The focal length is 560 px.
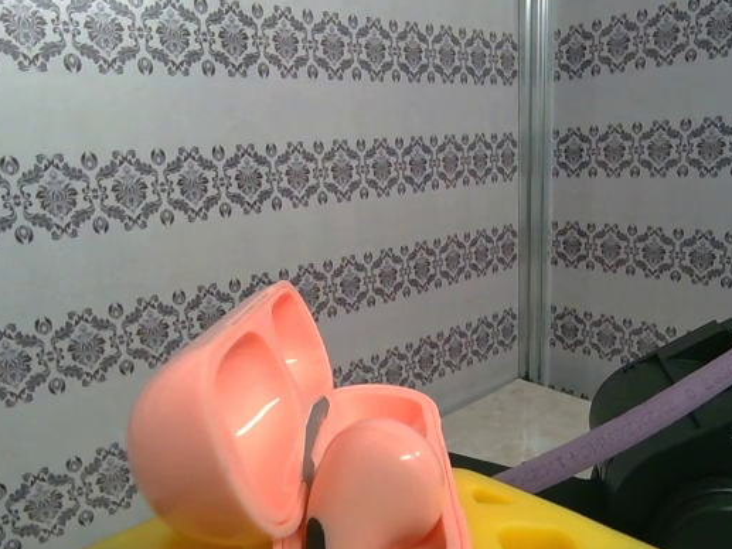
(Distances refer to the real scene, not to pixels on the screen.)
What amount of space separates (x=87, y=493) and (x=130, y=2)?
445 mm

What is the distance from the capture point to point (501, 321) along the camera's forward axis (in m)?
0.868

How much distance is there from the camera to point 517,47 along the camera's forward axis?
810 mm

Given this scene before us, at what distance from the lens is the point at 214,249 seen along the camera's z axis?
56.3 centimetres

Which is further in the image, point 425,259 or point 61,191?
point 425,259

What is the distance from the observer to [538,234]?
851 mm

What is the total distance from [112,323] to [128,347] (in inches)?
1.09

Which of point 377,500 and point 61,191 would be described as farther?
point 61,191

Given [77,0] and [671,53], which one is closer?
[77,0]

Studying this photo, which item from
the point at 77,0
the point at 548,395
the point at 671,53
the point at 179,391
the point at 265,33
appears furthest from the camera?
the point at 548,395

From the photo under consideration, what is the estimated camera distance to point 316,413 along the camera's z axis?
0.087 meters

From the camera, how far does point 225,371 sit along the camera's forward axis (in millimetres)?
66

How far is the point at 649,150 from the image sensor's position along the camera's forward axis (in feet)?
2.352

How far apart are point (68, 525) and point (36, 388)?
0.137m

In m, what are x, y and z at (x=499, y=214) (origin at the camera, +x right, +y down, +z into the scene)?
(0.198, -0.089, 0.832)

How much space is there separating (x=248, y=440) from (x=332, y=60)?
61.3 centimetres

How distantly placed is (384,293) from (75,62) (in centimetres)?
41.3

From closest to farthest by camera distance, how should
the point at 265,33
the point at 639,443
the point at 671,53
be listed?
the point at 639,443 < the point at 265,33 < the point at 671,53

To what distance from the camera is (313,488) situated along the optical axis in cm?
6.6

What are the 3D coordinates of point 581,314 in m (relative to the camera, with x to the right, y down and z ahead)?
(0.325, 0.061, 0.837)

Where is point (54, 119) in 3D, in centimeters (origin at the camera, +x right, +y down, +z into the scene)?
(-25.7, -12.8, 46.2)

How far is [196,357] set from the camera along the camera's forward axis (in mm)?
60

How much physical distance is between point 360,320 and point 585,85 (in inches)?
17.63
